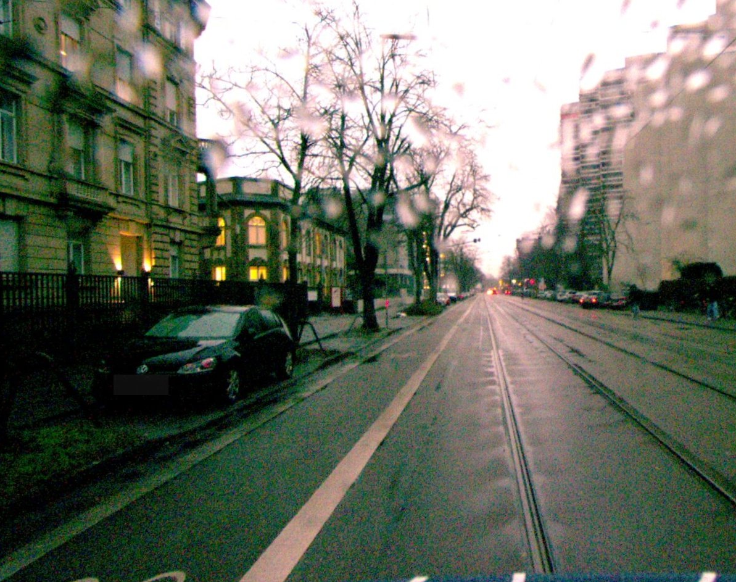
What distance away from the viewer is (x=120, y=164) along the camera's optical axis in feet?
86.9

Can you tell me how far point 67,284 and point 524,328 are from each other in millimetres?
15172

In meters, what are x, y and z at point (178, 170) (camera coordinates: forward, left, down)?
(30.52, 8.51, -5.75)

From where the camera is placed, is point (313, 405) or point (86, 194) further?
point (86, 194)

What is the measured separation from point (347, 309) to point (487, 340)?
23964 millimetres

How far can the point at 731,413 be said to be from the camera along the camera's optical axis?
6.21 m

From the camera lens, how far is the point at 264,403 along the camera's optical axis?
32.4 ft

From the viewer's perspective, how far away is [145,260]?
27.7m

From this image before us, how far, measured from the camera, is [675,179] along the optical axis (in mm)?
46046

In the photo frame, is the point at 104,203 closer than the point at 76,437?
No

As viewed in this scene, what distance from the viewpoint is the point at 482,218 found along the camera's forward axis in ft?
157

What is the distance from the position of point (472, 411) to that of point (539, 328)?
15.5 meters

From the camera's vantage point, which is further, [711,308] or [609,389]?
[711,308]

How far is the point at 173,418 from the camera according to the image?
354 inches

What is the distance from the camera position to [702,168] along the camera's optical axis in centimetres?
4454

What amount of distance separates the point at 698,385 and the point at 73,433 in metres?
8.89

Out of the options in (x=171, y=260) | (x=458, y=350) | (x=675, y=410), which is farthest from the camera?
(x=171, y=260)

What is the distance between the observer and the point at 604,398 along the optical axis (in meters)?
7.78

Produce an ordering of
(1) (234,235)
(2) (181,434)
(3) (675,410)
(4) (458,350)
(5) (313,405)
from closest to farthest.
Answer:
(3) (675,410) → (2) (181,434) → (5) (313,405) → (4) (458,350) → (1) (234,235)

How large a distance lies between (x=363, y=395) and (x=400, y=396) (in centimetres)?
69

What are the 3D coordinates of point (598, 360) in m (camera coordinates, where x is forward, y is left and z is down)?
(11.85, -5.17, 1.58)

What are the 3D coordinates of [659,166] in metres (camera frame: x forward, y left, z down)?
(58.28, -33.14, -14.43)

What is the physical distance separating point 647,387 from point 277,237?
3674 centimetres
